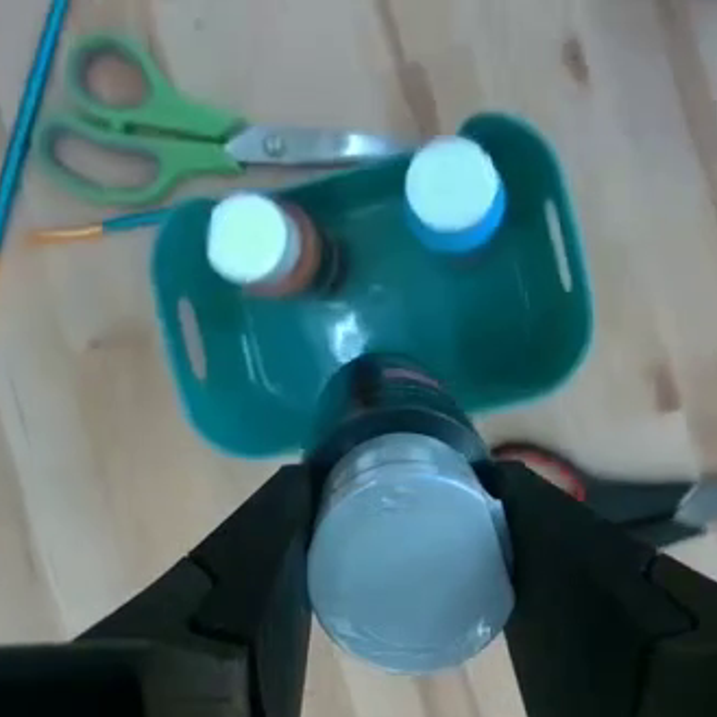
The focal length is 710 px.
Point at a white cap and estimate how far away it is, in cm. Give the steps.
Pixel: (454, 179)
Opposite edges: (419, 216), (484, 151)
Span in pixels = √((484 - 419)² + (216 - 151)²) = 92 px
Real span ≈ 2.6 cm
Depth = focal length × real span / span in pixels = 710 × 2.6 / 92 = 20.1 cm
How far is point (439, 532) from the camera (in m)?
0.084
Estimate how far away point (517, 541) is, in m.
0.090
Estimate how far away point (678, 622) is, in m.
0.061
